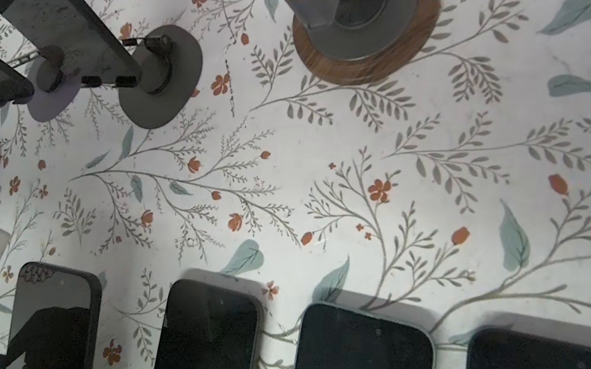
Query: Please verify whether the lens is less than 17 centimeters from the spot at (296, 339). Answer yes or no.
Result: no
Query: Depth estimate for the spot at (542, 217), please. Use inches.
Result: 8.3 inches
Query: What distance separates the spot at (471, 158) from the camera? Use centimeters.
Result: 22.9 centimeters
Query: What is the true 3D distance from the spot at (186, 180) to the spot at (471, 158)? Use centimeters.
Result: 18.8 centimeters
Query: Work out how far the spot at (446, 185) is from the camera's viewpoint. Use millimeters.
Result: 230 millimeters
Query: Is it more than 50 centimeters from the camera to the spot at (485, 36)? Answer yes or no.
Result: no
